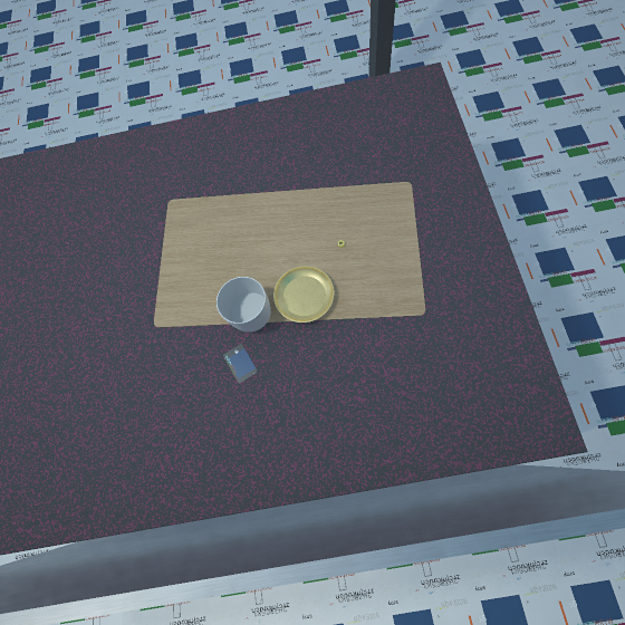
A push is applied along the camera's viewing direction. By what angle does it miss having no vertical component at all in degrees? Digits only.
70
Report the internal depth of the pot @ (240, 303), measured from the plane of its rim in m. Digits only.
0.09
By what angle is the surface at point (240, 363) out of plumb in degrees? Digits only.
90
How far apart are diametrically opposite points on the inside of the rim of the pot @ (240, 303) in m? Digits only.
0.11
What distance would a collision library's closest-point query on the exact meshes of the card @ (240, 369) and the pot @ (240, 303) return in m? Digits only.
0.03
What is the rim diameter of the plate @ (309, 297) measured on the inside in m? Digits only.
0.15
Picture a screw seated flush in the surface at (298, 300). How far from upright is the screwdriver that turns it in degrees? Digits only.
0
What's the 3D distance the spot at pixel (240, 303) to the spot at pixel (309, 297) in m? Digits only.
0.18
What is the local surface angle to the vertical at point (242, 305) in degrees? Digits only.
90
